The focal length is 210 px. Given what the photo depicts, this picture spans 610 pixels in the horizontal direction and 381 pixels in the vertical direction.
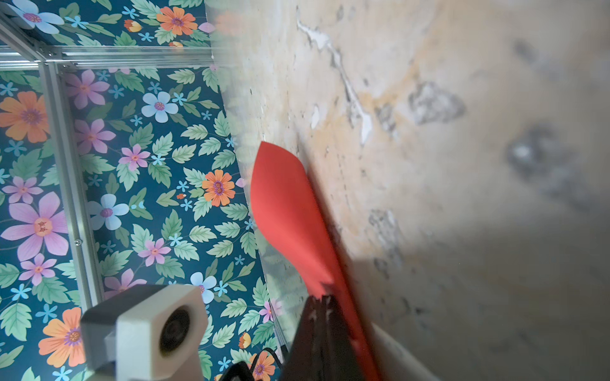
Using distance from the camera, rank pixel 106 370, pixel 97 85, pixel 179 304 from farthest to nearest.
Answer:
pixel 97 85
pixel 179 304
pixel 106 370

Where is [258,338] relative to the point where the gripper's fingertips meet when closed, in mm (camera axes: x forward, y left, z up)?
(553, 172, -384)

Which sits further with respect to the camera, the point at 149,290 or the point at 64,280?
the point at 64,280

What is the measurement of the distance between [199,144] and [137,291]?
2.007 ft

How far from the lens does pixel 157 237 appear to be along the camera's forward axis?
1.928 ft

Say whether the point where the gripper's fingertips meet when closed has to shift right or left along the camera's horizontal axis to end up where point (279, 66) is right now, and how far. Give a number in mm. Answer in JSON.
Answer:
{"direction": "left", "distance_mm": 19}

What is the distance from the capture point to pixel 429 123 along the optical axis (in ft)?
0.137

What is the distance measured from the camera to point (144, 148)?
595mm

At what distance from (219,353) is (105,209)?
1.575ft

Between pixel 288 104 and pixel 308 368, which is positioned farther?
pixel 288 104

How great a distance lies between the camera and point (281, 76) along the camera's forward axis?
112 millimetres

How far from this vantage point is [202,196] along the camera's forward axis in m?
0.632

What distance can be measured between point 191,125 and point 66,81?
11.36 inches

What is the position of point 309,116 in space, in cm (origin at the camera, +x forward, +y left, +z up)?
(8.9, 0.2, 2.7)

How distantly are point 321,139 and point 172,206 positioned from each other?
667 mm

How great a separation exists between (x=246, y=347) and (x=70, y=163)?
24.99 inches

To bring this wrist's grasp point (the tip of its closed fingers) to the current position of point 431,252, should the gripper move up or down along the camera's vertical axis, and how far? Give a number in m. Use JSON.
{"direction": "up", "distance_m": 0.037}

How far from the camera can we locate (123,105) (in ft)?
1.914

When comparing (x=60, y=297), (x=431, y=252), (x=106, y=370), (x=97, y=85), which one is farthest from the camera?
(x=97, y=85)

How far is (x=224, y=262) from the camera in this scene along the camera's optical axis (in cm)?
63.4

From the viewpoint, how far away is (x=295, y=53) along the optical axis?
0.295ft

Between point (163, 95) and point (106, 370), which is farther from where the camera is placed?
point (163, 95)

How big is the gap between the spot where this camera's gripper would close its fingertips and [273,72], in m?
0.118

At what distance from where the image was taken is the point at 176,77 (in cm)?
63.1

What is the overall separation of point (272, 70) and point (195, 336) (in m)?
0.151

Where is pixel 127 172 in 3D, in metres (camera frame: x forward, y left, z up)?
(0.576, 0.508, 0.034)

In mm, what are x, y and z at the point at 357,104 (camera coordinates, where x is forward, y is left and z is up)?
(59, -12, 21)
